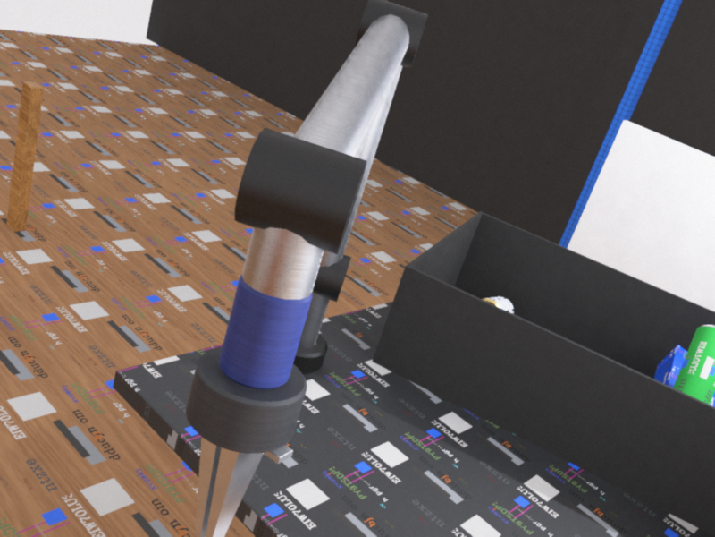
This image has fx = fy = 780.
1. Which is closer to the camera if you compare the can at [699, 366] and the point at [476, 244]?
The can at [699, 366], by the look of it.
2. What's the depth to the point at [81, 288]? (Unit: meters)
About 2.475 m from the camera.
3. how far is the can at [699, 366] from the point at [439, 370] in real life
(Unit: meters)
~0.372 m
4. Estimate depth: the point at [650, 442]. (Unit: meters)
It's about 1.063 m away.
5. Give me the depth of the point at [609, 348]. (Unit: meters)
Estimated at 1.454 m.
